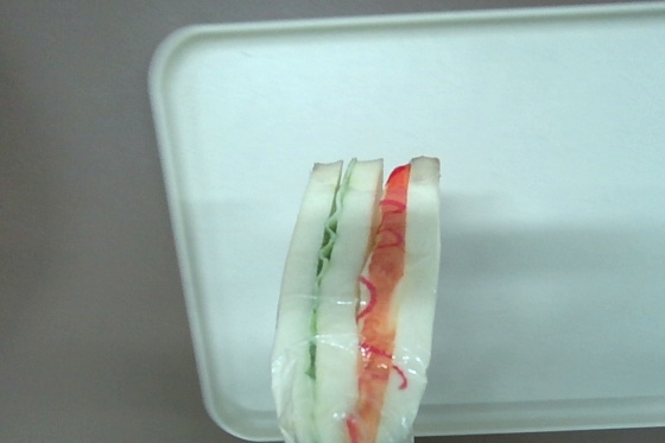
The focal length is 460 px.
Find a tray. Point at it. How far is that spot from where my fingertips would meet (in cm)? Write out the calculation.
Where the fingertips would meet: at (349, 429), depth: about 16.3 cm
Tray: at (569, 168), depth: about 28.0 cm
Ahead = object depth - fingertip depth = 28.0 - 16.3 = 11.7 cm
Right of the fingertips: about 12.6 cm
Down from the fingertips: about -12.2 cm
Total distance = sqrt(ahead^2 + right^2 + down^2) = sqrt(11.7^2 + 12.6^2 + (-12.2)^2) = 21.1 cm
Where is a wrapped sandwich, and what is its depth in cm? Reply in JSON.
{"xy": [360, 347], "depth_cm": 13.4}
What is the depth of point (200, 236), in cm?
29.4
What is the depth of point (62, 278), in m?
0.306
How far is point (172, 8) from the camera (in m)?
0.259
